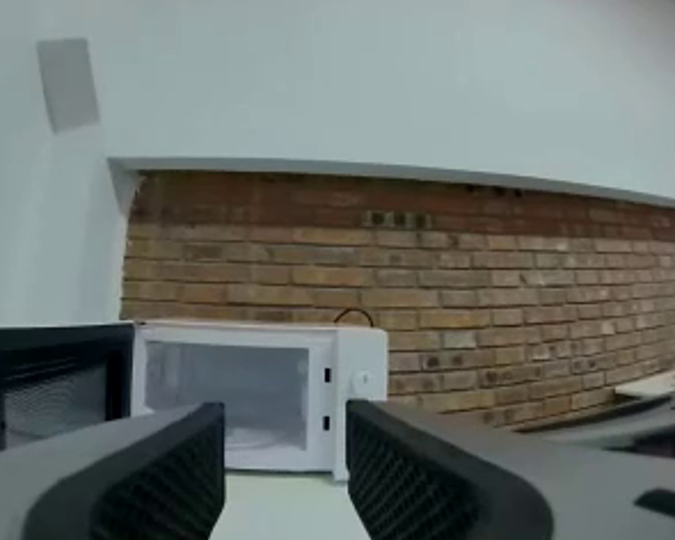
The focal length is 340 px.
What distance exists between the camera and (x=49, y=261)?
2.075 feet

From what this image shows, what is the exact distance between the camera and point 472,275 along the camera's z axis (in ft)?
3.40

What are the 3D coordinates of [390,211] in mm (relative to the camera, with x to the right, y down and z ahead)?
(157, -171, 1014)

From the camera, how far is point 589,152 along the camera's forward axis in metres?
0.99

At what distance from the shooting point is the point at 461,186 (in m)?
1.07

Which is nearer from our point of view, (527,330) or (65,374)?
(65,374)

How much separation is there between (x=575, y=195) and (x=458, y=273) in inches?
23.73

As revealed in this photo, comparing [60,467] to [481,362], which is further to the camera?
[481,362]

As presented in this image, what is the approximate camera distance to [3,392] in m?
0.21

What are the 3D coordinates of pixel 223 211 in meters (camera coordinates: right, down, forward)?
(-0.320, -0.163, 0.924)

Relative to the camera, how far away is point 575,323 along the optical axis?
1086 mm

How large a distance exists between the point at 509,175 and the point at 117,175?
1.10 meters

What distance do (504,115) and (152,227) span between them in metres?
1.08

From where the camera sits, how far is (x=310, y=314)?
3.050 feet

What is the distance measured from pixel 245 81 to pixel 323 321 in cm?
68.0

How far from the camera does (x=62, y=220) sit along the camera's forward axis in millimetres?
651

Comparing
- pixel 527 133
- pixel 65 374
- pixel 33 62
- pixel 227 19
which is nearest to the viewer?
pixel 65 374

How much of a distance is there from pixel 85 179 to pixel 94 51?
0.33m

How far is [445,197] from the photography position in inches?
41.49

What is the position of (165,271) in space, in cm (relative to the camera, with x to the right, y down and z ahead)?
(-46.7, 0.9, 87.3)

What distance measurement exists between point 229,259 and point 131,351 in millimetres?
449

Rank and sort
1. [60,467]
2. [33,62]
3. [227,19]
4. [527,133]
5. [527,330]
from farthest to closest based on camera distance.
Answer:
[527,330]
[527,133]
[227,19]
[33,62]
[60,467]
